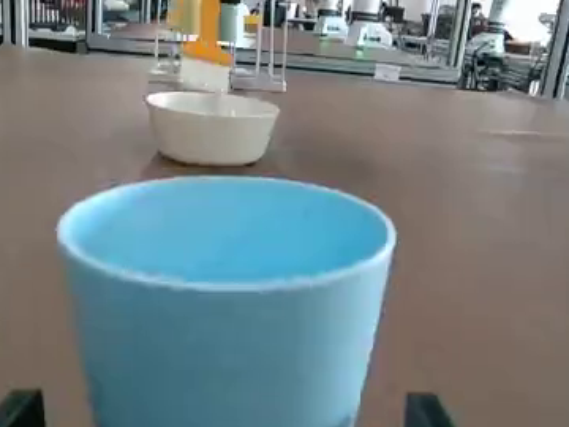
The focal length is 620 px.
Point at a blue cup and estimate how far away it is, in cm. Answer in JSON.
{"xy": [229, 291], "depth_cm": 10.6}
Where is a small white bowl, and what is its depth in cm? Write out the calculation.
Position in the image: (201, 128)
Endpoints: (152, 126), (270, 132)
Size in pixels = √((270 - 152)² + (132 - 126)²) = 118 px
Physical size ≈ 10.2 cm
Depth = focal length · physical size / size in pixels = 620 · 10.2 / 118 = 53.6 cm
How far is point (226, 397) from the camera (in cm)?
11.4
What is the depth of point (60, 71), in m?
1.003
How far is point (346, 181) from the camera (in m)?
0.516
